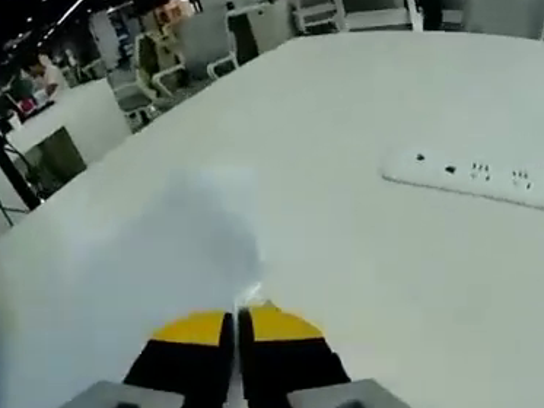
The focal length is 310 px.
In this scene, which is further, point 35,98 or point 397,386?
point 35,98

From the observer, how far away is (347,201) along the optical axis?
0.825 feet

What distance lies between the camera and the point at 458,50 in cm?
47.7

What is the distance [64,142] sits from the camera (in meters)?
1.484

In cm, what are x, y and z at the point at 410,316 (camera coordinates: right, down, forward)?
(8.3, 6.8, 16.1)

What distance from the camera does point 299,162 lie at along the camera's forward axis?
314mm

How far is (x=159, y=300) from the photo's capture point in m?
0.214

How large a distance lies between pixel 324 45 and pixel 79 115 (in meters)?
1.542

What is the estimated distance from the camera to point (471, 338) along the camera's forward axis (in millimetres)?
135

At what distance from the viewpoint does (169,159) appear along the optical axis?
0.402 metres

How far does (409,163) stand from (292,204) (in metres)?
0.117

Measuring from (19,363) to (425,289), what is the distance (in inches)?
12.64

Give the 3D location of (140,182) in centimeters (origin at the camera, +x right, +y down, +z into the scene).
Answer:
(-16.8, -2.5, 36.9)

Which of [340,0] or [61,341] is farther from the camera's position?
[340,0]

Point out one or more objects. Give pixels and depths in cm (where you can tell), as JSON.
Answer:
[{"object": "long white power strip", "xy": [519, 187]}, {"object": "white table", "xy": [468, 299], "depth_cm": 15.4}, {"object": "papers", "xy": [162, 255], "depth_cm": 25.4}]

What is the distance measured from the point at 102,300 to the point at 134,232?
0.280 ft

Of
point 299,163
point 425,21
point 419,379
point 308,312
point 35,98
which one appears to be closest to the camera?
point 419,379

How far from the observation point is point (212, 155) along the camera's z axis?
1.239ft
